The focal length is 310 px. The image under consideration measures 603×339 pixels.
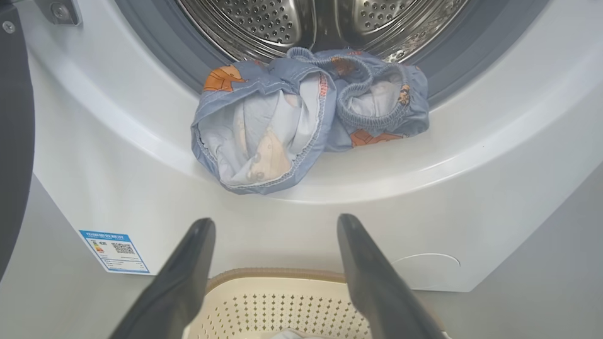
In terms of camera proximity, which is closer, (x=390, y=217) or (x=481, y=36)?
(x=481, y=36)

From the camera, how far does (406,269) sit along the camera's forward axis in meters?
0.450

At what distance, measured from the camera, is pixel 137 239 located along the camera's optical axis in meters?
0.386

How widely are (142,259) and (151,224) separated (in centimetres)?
9.1

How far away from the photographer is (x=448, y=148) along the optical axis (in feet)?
1.014

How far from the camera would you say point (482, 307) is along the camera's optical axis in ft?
1.639

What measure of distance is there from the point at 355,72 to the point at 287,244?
0.749 ft

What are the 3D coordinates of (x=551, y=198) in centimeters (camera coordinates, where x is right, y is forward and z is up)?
(26.4, 34.2, -3.1)

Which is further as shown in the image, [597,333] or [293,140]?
[597,333]

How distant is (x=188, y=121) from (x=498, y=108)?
0.911 feet

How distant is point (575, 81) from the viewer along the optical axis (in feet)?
0.830

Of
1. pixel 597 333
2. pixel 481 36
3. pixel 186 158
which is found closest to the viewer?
pixel 481 36

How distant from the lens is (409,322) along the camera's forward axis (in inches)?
2.58

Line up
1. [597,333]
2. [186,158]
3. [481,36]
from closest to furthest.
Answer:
[481,36], [186,158], [597,333]

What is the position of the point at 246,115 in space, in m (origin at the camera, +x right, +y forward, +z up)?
(-0.048, 0.263, 0.046)

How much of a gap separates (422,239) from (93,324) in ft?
1.511

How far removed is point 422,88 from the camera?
0.264 meters

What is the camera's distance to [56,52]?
231mm

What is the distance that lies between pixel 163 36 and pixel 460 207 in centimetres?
33.4

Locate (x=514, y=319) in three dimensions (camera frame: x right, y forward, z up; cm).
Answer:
(32.6, 49.1, -23.0)

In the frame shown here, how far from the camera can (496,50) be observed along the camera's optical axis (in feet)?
0.802

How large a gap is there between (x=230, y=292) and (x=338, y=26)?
0.488 m

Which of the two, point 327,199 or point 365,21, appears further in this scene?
point 365,21
